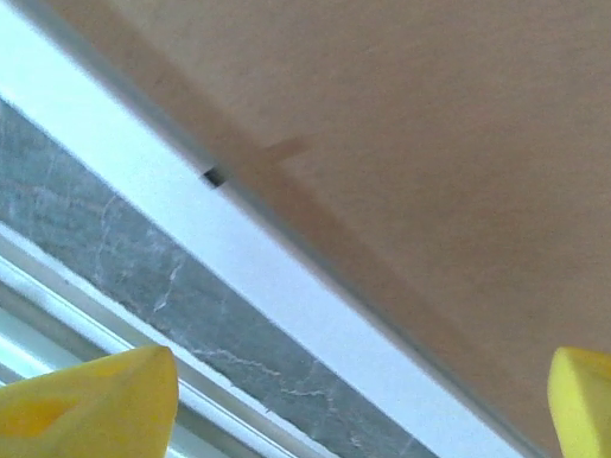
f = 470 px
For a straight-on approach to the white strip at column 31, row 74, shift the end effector 7.7 cm to the left and 5.1 cm up.
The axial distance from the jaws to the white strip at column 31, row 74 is 3.9 cm.
